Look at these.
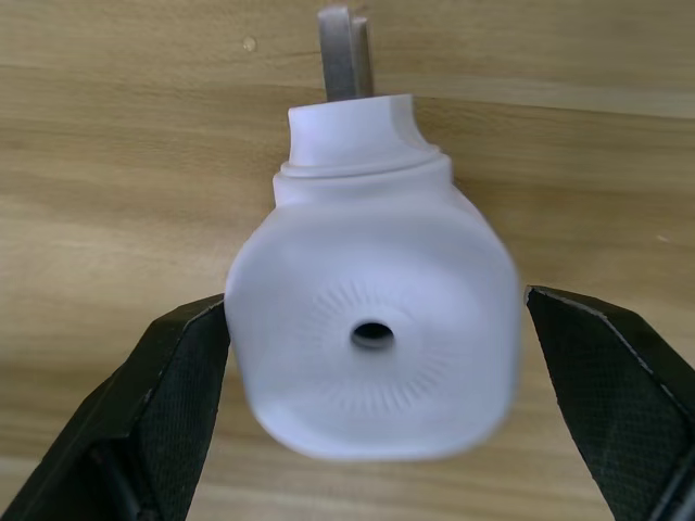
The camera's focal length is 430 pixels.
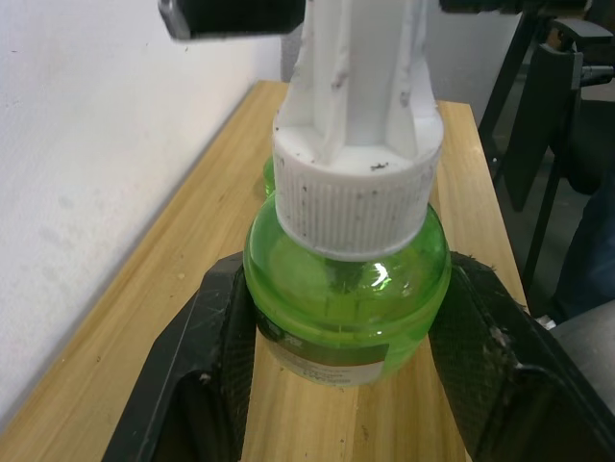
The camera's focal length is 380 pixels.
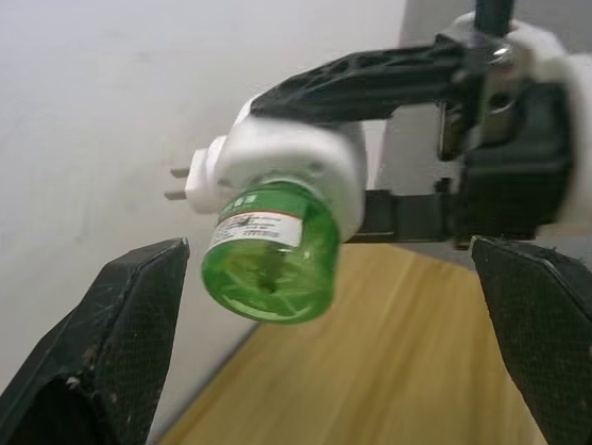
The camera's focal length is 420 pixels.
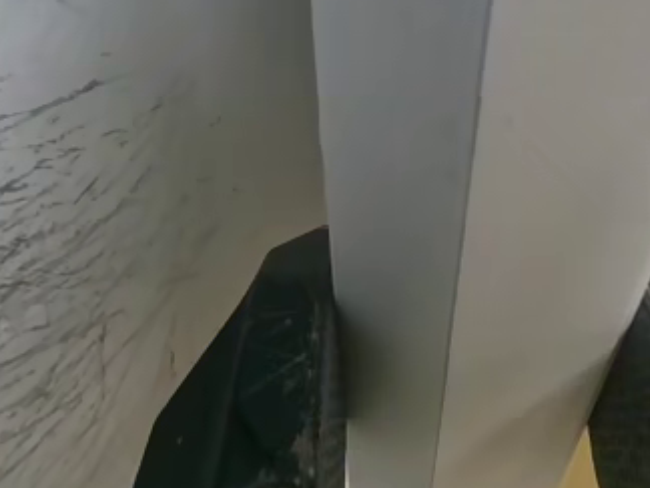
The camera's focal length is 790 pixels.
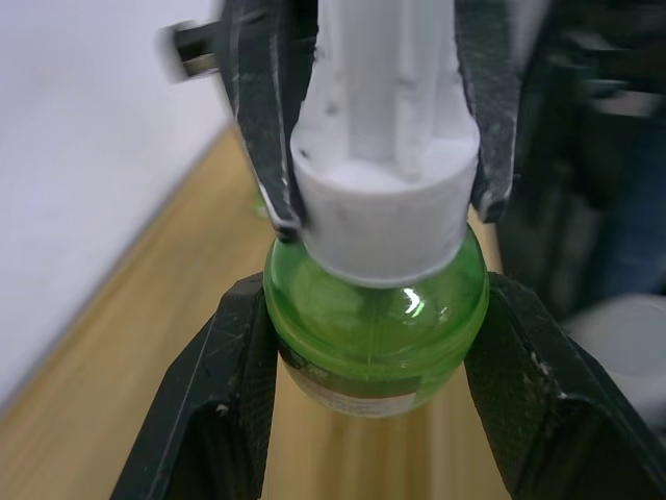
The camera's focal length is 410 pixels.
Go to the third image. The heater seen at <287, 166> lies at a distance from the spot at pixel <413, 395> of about 28.7 centimeters.
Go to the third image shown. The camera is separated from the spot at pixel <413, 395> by 34.7 centimeters.
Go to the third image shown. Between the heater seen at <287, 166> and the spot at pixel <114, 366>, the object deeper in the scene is the heater seen at <287, 166>.
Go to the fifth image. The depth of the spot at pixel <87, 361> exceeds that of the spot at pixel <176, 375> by 20.0 centimeters.
